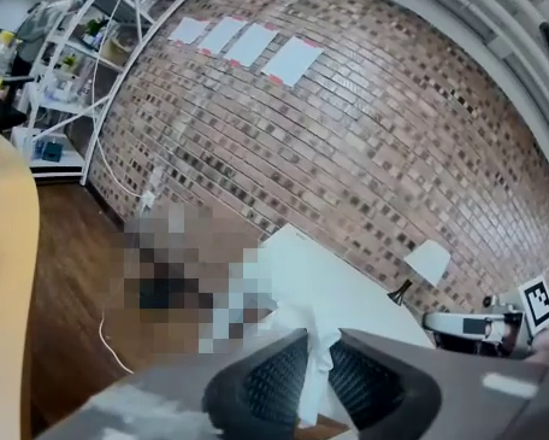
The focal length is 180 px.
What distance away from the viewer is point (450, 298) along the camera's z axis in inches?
29.78

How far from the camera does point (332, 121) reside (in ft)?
2.784

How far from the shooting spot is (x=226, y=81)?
96.3cm

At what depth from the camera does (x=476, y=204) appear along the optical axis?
67.2 centimetres

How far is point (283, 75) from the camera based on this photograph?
0.883 meters

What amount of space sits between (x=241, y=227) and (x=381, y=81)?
1115 mm

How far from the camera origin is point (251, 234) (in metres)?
1.016

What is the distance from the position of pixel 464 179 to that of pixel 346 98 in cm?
80.8

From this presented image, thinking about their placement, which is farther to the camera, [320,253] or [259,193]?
[259,193]

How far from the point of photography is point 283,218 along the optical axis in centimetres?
96.3

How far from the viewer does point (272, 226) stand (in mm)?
982

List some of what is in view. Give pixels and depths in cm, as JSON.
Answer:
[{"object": "tissue", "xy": [316, 371], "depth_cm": 8.8}]

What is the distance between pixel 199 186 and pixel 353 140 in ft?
2.895

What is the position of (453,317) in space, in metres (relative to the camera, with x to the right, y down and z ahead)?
(0.217, 0.120, 0.138)

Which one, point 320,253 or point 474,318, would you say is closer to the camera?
point 474,318

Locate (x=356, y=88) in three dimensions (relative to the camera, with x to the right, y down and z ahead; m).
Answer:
(0.401, -0.711, 0.797)

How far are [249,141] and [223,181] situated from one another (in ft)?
0.849

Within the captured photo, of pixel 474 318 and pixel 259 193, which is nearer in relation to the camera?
pixel 474 318
